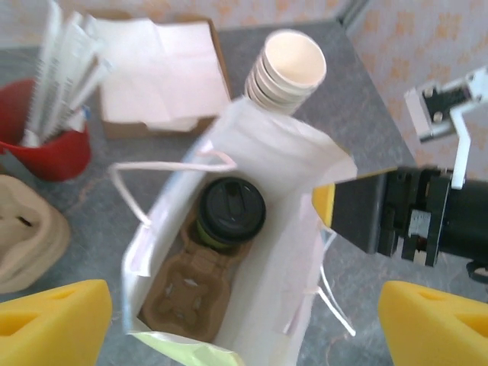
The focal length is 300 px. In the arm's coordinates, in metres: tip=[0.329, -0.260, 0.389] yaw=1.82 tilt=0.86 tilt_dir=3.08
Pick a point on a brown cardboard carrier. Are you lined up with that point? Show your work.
Brown cardboard carrier: pixel (179, 297)
Spot straight below the gripper: (162, 296)
Gap right in the image ≈ 0.025 m
Gap up in the image ≈ -0.002 m
Image right, in the arm's axes = (cos(yaw), sin(yaw)) = (cos(1.82), sin(1.82)) = (-0.247, 0.969)
Image up, in the arm's axes = (-sin(yaw), cos(yaw)) = (-0.969, -0.247)
Move = gap right × image right + gap up × image up = 0.025 × (-0.247, 0.969) + (-0.002) × (-0.969, -0.247) = (-0.004, 0.025) m
New position = tip + move = (0.329, -0.260) + (-0.004, 0.025) = (0.325, -0.235) m
Length of the move = √((-0.004)² + 0.025²) = 0.025 m
Lined up (within 0.02 m)? 0.025 ≥ 0.02, so no
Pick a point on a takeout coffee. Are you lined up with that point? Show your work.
Takeout coffee: pixel (231, 212)
Spot straight below the gripper: (162, 296)
Gap right in the image ≈ 0.068 m
Gap up in the image ≈ 0.095 m
Image right, in the arm's axes = (cos(yaw), sin(yaw)) = (cos(1.82), sin(1.82)) = (-0.247, 0.969)
Image up, in the arm's axes = (-sin(yaw), cos(yaw)) = (-0.969, -0.247)
Move = gap right × image right + gap up × image up = 0.068 × (-0.247, 0.969) + 0.095 × (-0.969, -0.247) = (-0.109, 0.042) m
New position = tip + move = (0.329, -0.260) + (-0.109, 0.042) = (0.220, -0.218) m
Length of the move = √((-0.109)² + 0.042²) = 0.117 m
Lined up (within 0.02 m)? 0.117 ≥ 0.02, so no
